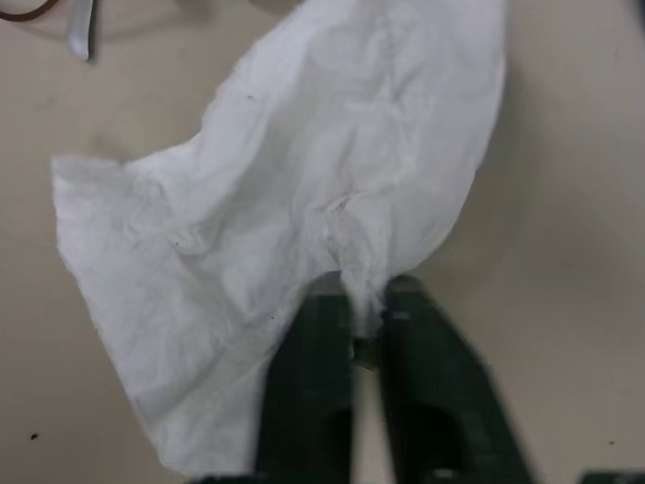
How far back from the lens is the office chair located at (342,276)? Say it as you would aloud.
No office chair in view.
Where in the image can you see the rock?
Not in this picture.
What's the z-distance of the crumpled white tissue located at (321,163) from the camera? Say it as you would aloud.
Four inches.
